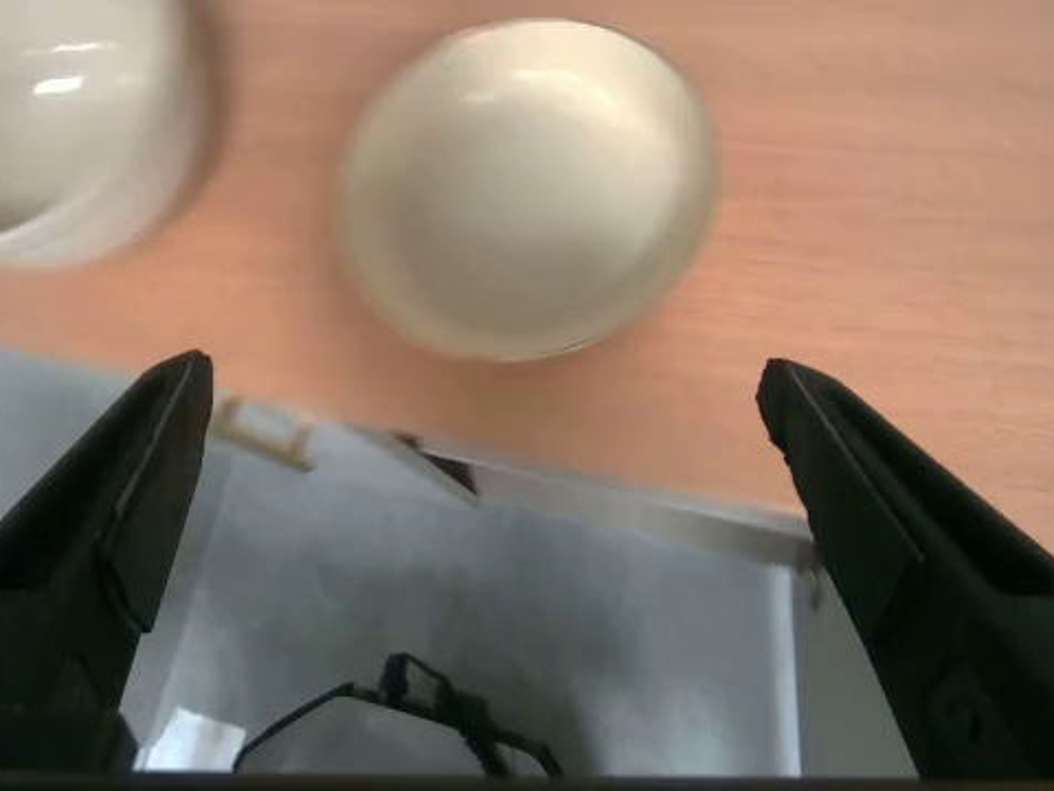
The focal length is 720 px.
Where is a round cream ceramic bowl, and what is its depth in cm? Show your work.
Location: (532, 172)
Edges: (343, 190), (716, 190)
Apparent size = 716 − 343 = 373 px
Actual size ≈ 15.2 cm
Distance = focal length × actual size ÷ apparent size = 720 × 15.2 ÷ 373 = 29.3 cm
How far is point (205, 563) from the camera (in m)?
1.135
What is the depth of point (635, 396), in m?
0.264
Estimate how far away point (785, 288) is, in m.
0.267
